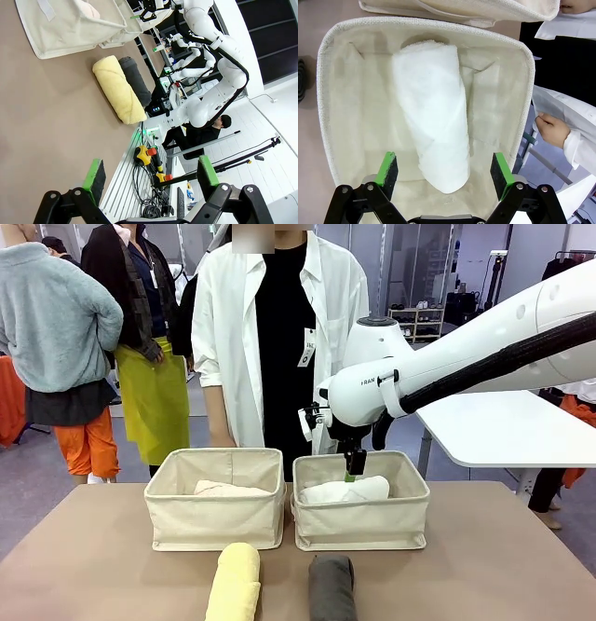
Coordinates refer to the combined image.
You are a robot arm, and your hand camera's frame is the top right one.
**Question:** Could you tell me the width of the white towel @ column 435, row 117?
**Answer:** Close to 7.7 cm.

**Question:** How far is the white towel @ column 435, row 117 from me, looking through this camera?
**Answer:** Roughly 19.8 cm.

